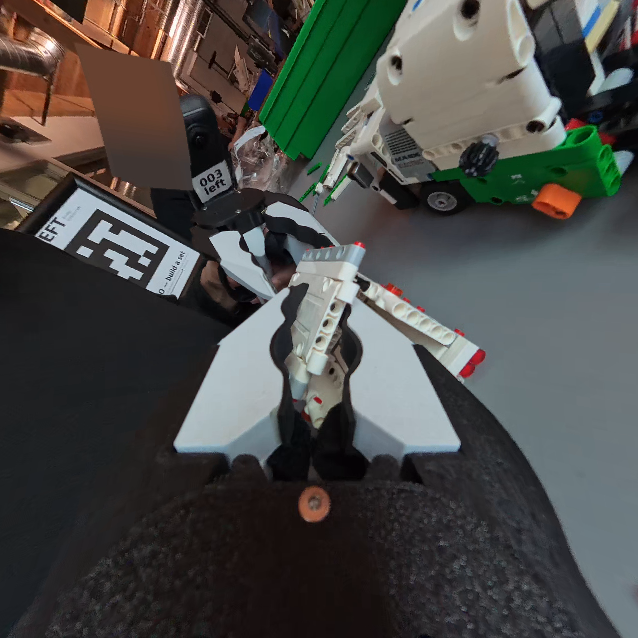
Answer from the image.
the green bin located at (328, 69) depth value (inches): 16.6
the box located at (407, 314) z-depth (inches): 4.8
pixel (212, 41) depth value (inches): 185.8
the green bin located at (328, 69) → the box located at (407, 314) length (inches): 19.5
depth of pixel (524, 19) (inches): 2.9
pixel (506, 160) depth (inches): 4.4
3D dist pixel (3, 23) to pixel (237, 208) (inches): 181.6
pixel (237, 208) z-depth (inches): 10.1
